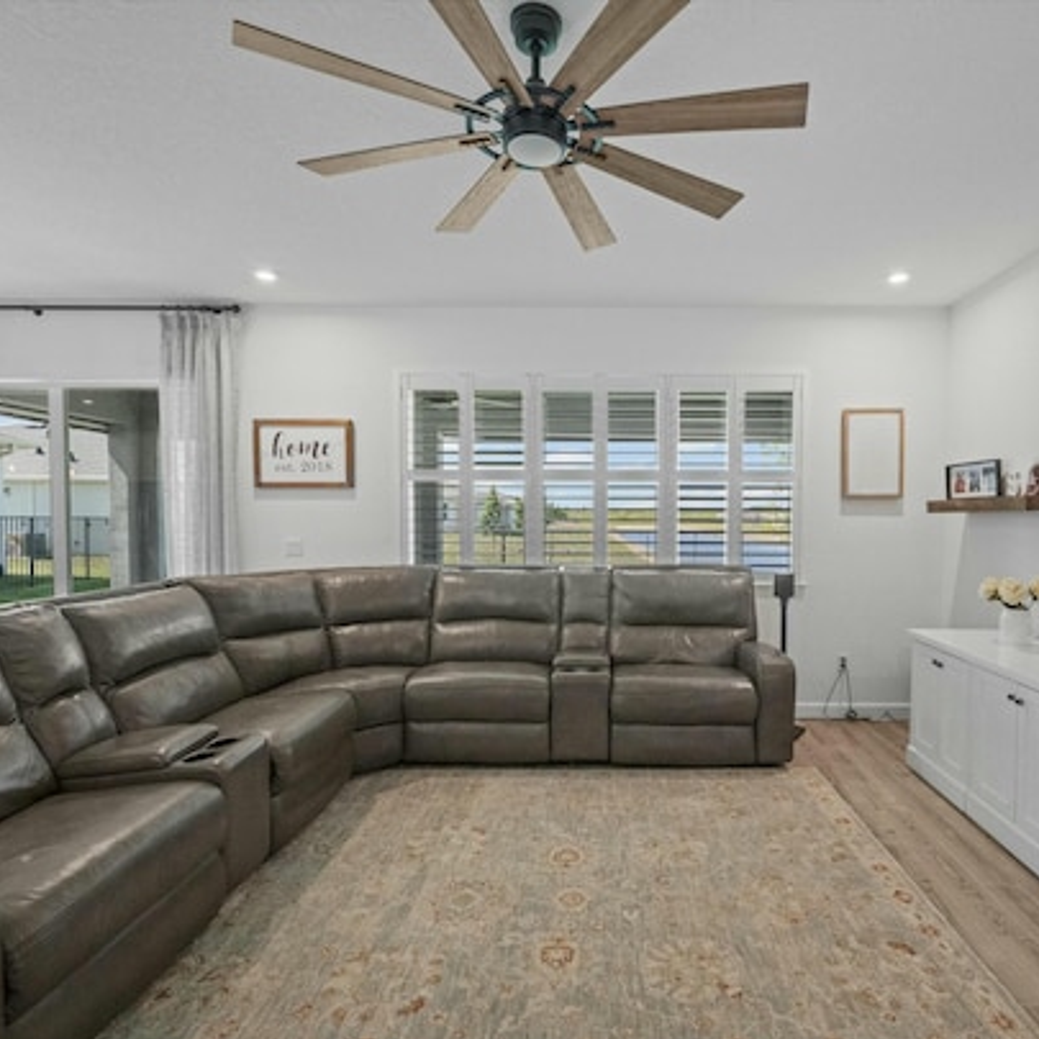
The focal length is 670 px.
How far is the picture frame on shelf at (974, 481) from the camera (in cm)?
403.3
